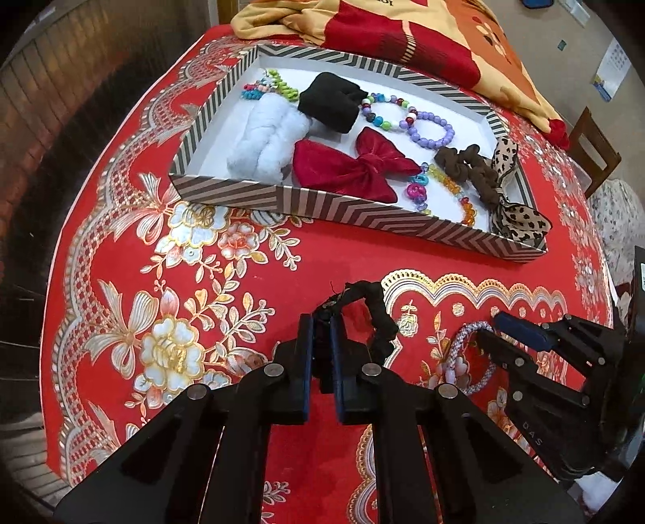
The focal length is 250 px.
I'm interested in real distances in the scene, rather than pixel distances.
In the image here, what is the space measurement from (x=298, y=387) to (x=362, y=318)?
95 millimetres

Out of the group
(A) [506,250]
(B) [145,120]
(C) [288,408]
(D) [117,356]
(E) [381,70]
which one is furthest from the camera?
(E) [381,70]

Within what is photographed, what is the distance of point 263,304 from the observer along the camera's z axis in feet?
0.51

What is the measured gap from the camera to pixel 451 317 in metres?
0.17

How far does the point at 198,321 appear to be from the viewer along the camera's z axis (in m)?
0.15

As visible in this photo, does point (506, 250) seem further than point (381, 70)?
No

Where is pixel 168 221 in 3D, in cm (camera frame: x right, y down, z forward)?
(-11.7, -3.3, 16.5)

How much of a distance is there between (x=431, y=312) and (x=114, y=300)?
0.24m

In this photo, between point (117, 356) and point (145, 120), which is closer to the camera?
point (117, 356)

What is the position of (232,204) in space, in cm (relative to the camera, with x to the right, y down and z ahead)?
(-6.2, -4.2, 16.7)

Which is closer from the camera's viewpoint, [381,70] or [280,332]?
[280,332]

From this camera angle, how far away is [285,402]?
69mm

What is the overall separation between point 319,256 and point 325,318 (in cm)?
5.5

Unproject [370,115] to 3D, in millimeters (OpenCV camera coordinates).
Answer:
(52, -150, 216)

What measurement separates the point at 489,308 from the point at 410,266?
0.286 feet

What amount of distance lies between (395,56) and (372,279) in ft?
1.19

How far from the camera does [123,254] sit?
5.99 inches

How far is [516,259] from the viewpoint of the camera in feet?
0.61

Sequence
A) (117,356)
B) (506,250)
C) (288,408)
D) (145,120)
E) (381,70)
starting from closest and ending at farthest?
(288,408) → (117,356) → (506,250) → (145,120) → (381,70)

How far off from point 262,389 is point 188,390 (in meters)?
0.03

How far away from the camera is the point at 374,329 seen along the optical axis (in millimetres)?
159

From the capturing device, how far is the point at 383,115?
0.23m

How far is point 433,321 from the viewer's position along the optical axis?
0.546 ft
